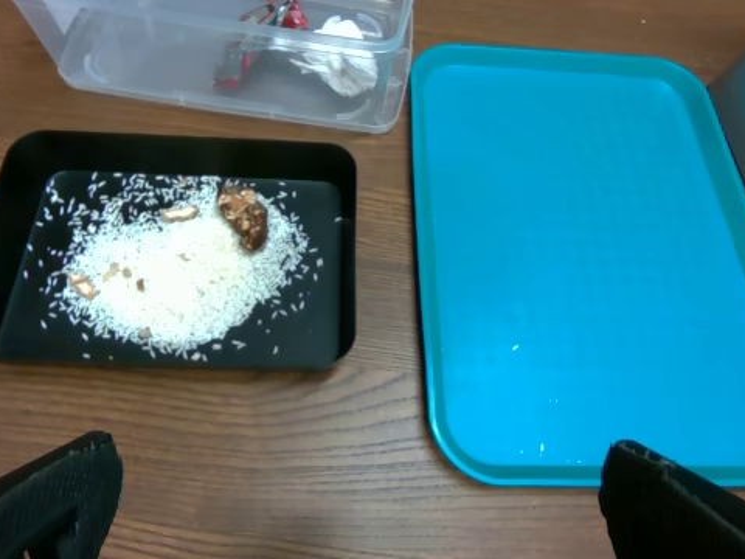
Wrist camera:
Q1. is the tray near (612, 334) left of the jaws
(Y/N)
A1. N

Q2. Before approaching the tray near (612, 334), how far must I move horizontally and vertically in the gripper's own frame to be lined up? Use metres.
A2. It's 0.198 m to the right and 0.142 m down.

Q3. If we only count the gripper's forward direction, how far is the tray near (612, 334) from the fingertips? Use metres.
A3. I'd say 0.271 m.

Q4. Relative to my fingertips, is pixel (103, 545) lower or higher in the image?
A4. Pixel (103, 545) is lower in the image.

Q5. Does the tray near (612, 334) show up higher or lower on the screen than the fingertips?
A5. In the camera image, the tray near (612, 334) appears higher than the fingertips.

